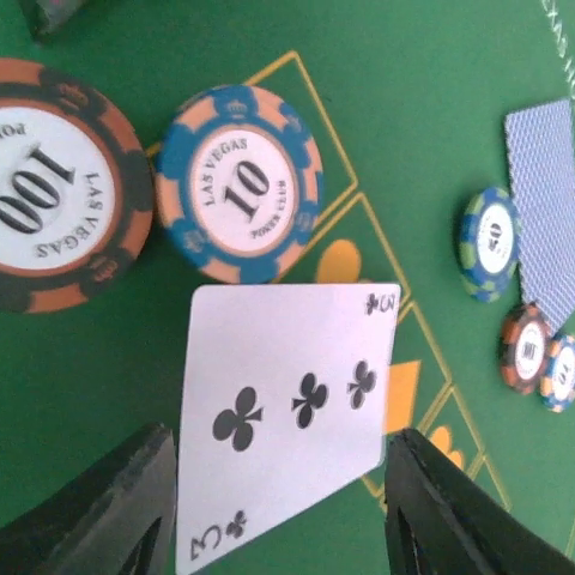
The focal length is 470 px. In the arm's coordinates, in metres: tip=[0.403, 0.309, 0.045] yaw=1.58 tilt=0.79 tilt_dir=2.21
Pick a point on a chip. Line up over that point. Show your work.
Chip: pixel (24, 204)
Going straight down, the gripper lands at: (224, 424)
Gap right in the picture ≈ -0.046 m
Gap up in the picture ≈ 0.046 m
Picture right, in the arm's axes = (cos(yaw), sin(yaw)) = (cos(1.58), sin(1.58)) = (-0.009, 1.000)
Picture up, in the arm's axes = (-sin(yaw), cos(yaw)) = (-1.000, -0.009)
Move = gap right × picture right + gap up × picture up = -0.046 × (-0.009, 1.000) + 0.046 × (-1.000, -0.009) = (-0.046, -0.046) m
Goal = tip + move = (0.403, 0.309) + (-0.046, -0.046) = (0.357, 0.263) m
Length of the move = √((-0.046)² + (-0.046)²) = 0.065 m
Lined up before moving (within 0.02 m)? 0.065 ≥ 0.02, so no
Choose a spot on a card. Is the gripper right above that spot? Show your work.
Card: pixel (283, 413)
Going straight down, the gripper lands at: (224, 424)
Gap right in the picture ≈ 0.019 m
Gap up in the picture ≈ -0.001 m
Picture right, in the arm's axes = (cos(yaw), sin(yaw)) = (cos(1.58), sin(1.58)) = (-0.009, 1.000)
Picture up, in the arm's axes = (-sin(yaw), cos(yaw)) = (-1.000, -0.009)
Move = gap right × picture right + gap up × picture up = 0.019 × (-0.009, 1.000) + (-0.001) × (-1.000, -0.009) = (0.001, 0.019) m
Goal = tip + move = (0.403, 0.309) + (0.001, 0.019) = (0.404, 0.328) m
Length of the move = √(0.001² + 0.019²) = 0.019 m
Lined up (within 0.02 m)? 0.019 < 0.02, so yes
